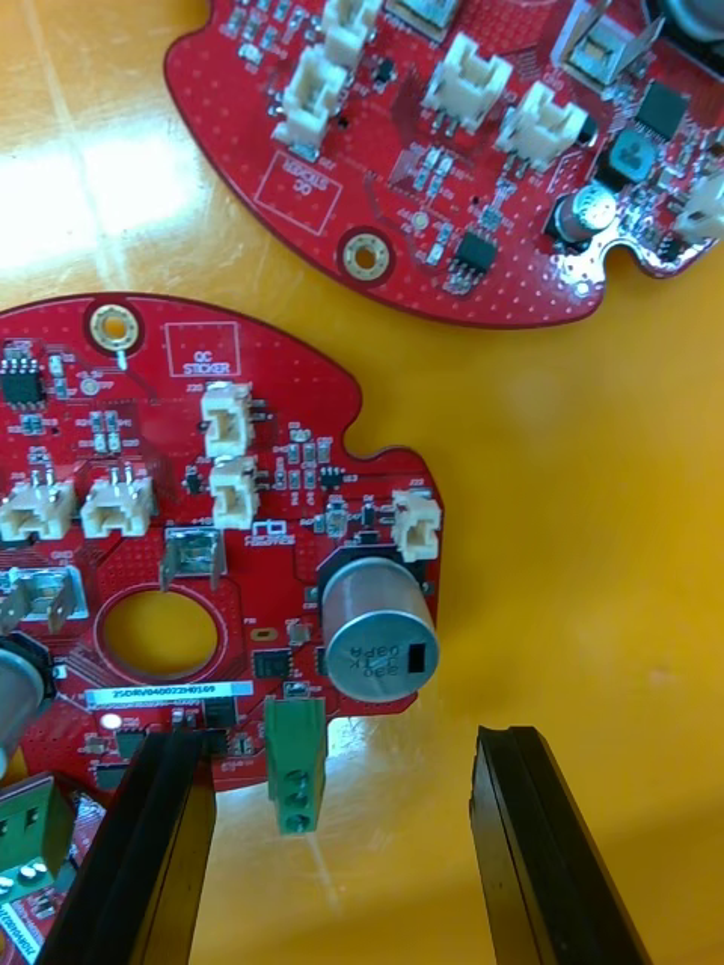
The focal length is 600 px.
The width of the green connector at [296, 762] is 0.010 m.
The real-world distance between the silver can at [377, 634] and the green connector at [296, 762] is approximately 0.033 m.
The camera sees the green connector at [296, 762] at a depth of 0.097 m.
